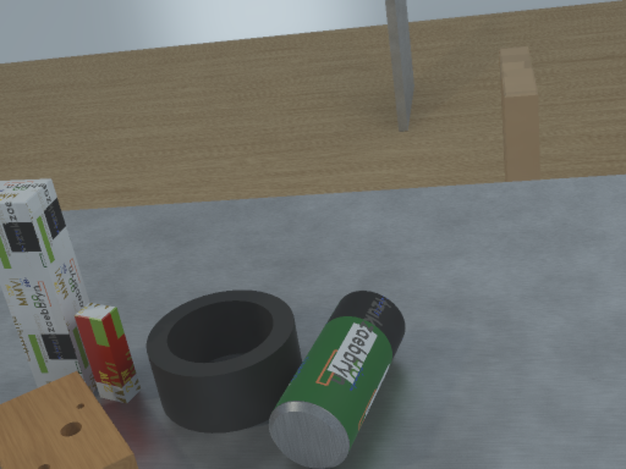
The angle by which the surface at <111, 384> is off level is 90 deg.
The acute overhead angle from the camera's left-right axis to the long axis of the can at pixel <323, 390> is 69 deg.
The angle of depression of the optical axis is 28 deg.
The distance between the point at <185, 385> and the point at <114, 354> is 0.069 m.
